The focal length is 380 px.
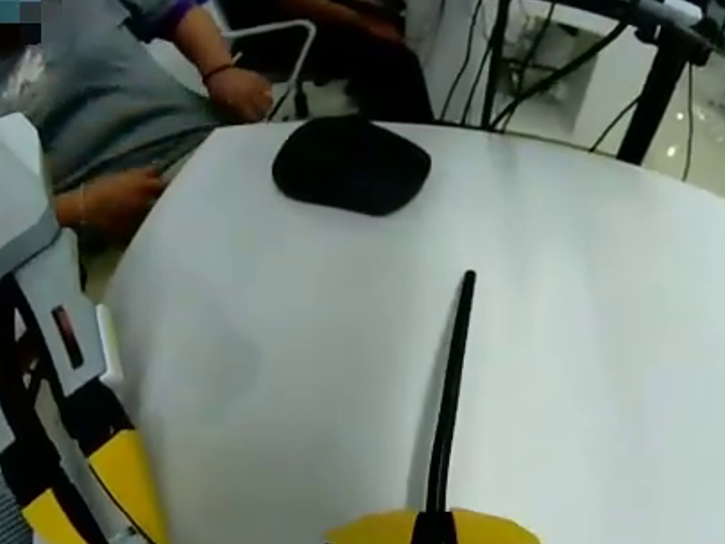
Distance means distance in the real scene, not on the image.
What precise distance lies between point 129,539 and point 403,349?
0.462 feet

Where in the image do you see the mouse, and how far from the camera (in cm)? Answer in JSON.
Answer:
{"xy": [349, 165], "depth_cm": 22.4}

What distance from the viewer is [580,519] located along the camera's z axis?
109mm

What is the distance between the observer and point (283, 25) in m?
0.91

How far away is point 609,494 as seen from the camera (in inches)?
4.44

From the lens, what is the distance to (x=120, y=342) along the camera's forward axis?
0.599 ft

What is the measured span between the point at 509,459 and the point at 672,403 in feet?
0.31

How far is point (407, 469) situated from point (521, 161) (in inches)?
8.83

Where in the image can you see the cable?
(453, 365)

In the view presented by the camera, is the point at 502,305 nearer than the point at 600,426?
No

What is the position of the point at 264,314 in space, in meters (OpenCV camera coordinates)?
(-0.050, 0.020, 0.185)

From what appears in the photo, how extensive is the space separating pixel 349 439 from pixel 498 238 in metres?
0.14

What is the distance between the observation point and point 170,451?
0.468 feet

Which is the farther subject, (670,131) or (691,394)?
(670,131)

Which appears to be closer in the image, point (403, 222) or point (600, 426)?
point (600, 426)

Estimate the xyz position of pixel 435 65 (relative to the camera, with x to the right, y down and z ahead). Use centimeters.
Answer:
(22.6, -73.4, 117.2)

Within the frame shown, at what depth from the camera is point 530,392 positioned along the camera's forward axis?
0.15 metres

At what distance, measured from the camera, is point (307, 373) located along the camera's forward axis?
0.16 metres

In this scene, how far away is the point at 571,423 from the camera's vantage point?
0.14m
